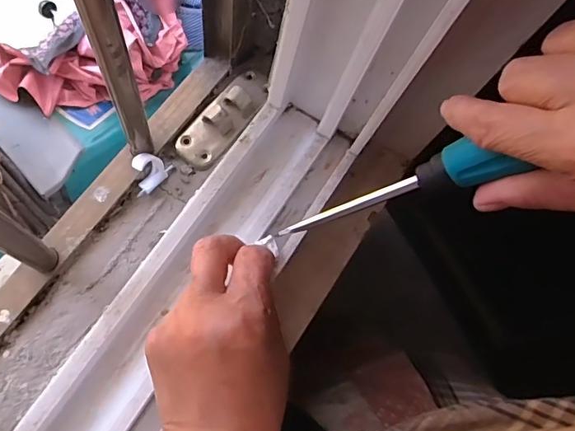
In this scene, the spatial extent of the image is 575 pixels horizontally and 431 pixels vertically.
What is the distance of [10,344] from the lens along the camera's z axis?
318mm

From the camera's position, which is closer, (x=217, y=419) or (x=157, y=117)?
(x=217, y=419)

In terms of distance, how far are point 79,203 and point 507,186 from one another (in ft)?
0.908

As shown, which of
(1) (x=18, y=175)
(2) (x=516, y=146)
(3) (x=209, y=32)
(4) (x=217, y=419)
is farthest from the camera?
(1) (x=18, y=175)

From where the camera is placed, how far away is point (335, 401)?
412mm

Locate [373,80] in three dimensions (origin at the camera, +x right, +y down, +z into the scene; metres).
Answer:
(0.055, -0.091, 0.333)

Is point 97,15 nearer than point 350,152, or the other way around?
point 97,15

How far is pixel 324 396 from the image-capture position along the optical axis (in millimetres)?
425

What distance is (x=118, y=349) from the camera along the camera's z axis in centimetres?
32.9

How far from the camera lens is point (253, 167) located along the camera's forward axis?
38.6 centimetres

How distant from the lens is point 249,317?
261 millimetres

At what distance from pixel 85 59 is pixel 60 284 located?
0.558 m

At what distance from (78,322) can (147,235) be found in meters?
0.079

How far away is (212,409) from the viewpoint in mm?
259

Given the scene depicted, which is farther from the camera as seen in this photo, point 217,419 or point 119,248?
point 119,248

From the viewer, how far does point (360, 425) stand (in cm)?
38.8

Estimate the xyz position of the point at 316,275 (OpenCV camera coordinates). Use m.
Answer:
(0.019, 0.044, 0.386)

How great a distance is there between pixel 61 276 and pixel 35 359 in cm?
5.9

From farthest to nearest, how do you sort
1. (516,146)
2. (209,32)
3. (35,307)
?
(209,32) > (35,307) > (516,146)

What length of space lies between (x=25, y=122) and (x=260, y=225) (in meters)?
0.548

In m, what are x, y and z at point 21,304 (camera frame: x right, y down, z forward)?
(-0.190, 0.065, 0.323)

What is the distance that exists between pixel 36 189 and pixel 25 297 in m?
0.402

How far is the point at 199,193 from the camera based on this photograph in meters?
0.348
